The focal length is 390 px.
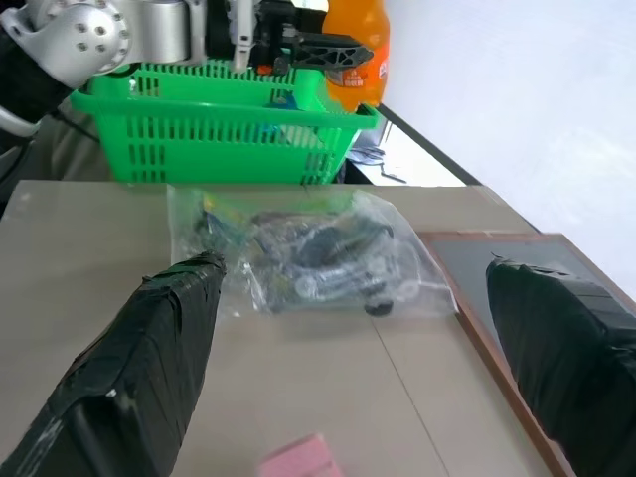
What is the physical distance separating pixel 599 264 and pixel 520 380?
706mm

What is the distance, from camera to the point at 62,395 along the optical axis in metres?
0.06

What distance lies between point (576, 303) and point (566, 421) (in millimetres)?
22

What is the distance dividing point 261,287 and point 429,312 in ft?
0.56

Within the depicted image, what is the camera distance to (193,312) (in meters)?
0.08

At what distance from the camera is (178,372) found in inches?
2.83

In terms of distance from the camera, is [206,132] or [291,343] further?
[206,132]

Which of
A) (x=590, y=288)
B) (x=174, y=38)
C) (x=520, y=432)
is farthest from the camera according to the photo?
(x=520, y=432)

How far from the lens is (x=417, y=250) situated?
417mm

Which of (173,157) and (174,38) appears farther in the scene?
(173,157)

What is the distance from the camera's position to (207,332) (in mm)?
90

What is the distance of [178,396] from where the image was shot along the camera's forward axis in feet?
0.24

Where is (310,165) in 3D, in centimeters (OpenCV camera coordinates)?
(-0.5, -11.0, 58.5)

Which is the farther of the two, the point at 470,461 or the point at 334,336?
the point at 334,336

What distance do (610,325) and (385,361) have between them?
1.105 feet

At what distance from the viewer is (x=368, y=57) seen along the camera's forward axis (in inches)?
11.63

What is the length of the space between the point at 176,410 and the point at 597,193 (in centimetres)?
77.5

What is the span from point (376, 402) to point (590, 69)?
2.205ft

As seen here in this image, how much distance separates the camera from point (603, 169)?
64.3 centimetres

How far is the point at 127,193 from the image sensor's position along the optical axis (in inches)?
19.50

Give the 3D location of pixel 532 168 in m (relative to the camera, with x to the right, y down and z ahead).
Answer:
(0.423, -0.137, 0.754)

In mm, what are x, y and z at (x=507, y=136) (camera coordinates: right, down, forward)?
(398, -211, 802)

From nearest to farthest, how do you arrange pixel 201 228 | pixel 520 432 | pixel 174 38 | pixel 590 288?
pixel 590 288, pixel 174 38, pixel 520 432, pixel 201 228
